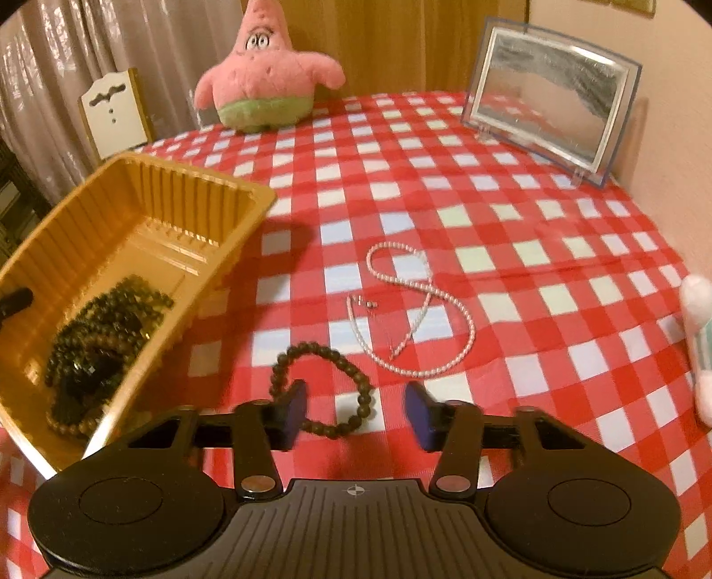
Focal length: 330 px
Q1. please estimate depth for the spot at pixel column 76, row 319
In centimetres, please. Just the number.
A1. 21.6

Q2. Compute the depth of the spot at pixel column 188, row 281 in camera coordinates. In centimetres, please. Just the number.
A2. 27.3

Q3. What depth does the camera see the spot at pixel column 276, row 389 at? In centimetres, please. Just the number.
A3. 20.7

